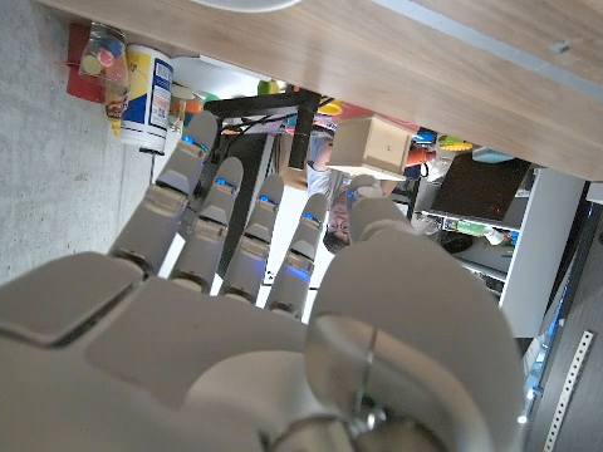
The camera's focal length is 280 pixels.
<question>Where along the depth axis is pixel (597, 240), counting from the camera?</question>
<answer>The camera is 181.8cm from pixel (597, 240).</answer>
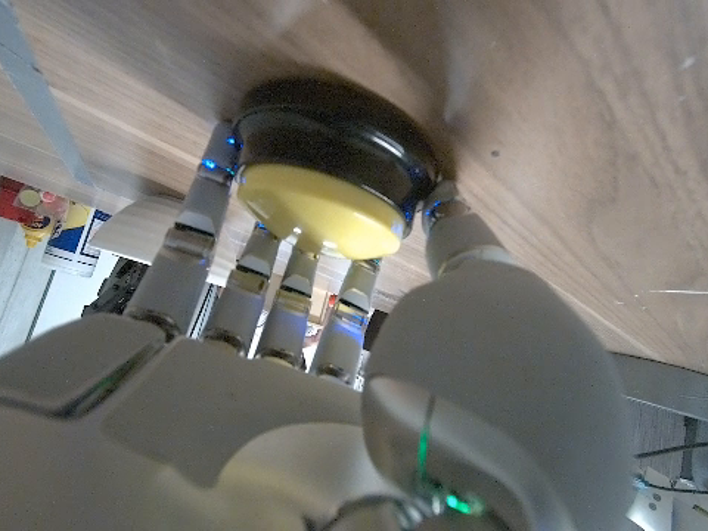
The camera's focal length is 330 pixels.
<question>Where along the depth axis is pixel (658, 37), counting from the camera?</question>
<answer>The camera is 7.0cm from pixel (658, 37).</answer>
